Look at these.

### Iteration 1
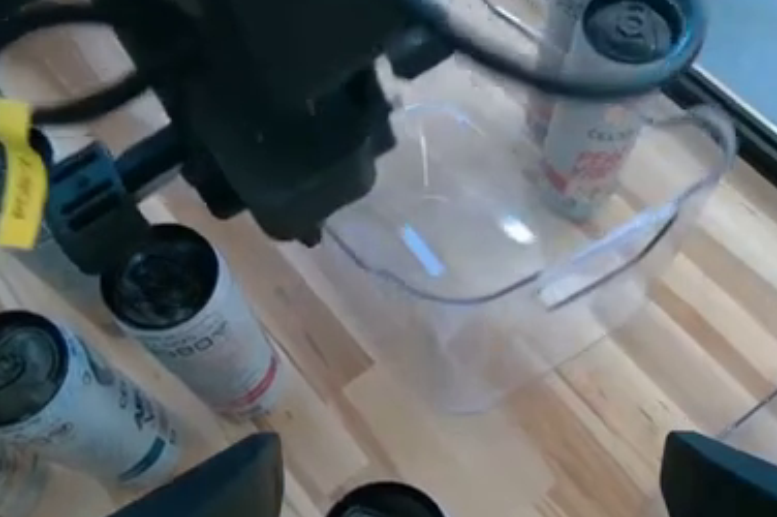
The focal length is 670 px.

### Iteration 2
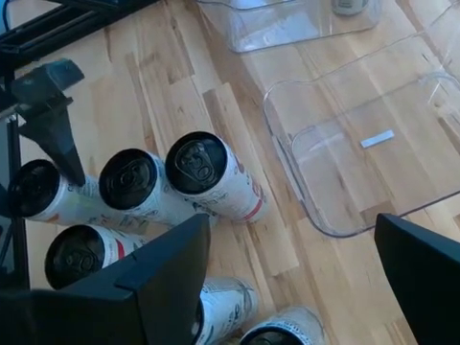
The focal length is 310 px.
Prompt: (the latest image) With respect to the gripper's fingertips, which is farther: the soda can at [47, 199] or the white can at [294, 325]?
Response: soda can

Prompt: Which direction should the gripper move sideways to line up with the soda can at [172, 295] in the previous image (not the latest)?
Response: left

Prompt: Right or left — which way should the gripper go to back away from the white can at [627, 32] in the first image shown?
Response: left

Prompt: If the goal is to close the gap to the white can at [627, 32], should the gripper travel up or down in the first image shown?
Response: up

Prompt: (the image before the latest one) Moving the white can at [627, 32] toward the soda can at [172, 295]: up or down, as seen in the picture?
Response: down

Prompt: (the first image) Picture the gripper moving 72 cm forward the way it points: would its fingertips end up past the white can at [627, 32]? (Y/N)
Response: Y

